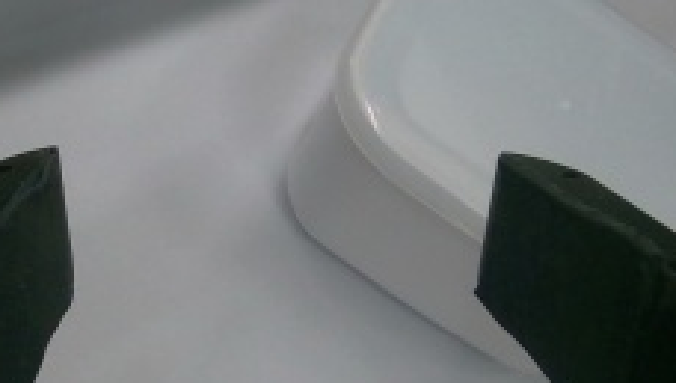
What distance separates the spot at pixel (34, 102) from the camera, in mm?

198

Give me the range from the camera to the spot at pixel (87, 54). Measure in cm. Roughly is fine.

22

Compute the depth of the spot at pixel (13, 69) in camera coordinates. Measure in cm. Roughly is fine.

20

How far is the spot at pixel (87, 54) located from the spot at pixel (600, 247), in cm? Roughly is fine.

18

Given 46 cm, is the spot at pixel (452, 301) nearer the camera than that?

yes

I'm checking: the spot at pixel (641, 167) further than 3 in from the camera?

yes

